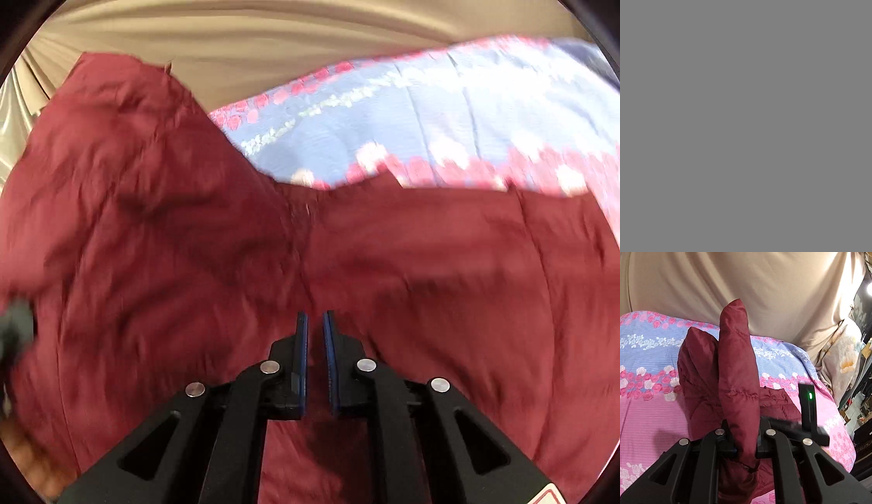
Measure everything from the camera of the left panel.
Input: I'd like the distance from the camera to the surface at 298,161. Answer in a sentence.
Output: That's 326 mm.
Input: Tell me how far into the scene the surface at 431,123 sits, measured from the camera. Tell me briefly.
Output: About 217 mm.
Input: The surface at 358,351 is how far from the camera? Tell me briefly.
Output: About 92 mm from the camera.
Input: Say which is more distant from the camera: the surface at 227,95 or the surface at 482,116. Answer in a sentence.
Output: The surface at 227,95 is more distant.
